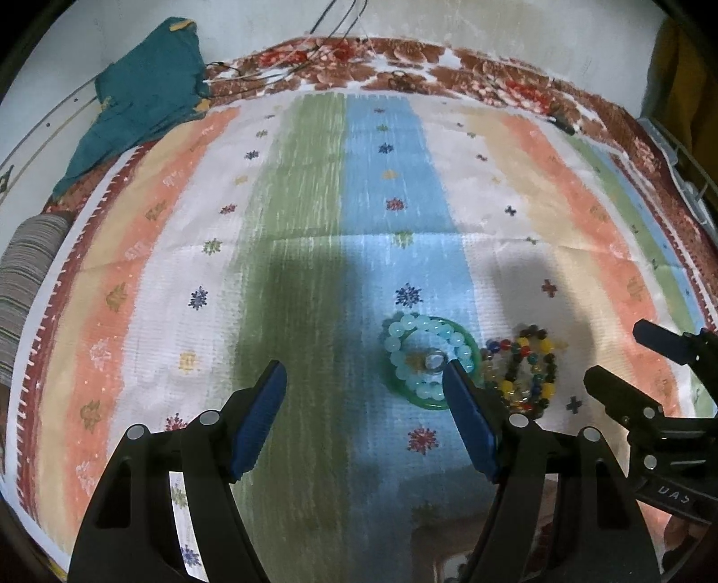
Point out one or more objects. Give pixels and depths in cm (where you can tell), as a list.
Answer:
- striped roll (27, 274)
- striped cloth (314, 224): 26.5 cm
- pale aqua bead bracelet (420, 350)
- teal garment (143, 93)
- green bangle (471, 344)

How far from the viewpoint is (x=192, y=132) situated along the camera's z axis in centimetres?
38.1

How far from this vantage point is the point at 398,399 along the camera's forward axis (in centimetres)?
18.7

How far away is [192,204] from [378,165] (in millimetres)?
239

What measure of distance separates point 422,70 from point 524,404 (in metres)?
0.730

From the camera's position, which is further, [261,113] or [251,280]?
[261,113]

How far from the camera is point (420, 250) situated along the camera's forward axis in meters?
0.250

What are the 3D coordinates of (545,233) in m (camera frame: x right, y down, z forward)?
(0.212, -0.074, 0.268)

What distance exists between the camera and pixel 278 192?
0.289 m

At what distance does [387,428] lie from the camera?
0.578ft

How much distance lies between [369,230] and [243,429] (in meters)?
0.221

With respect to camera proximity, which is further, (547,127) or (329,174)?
(547,127)

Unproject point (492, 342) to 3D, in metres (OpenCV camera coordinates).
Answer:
(0.105, 0.038, 0.207)

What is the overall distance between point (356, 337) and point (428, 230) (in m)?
0.131

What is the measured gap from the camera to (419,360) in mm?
201

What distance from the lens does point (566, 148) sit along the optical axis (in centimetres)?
41.0

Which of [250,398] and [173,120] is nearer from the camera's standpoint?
[250,398]

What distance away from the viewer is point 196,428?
67mm
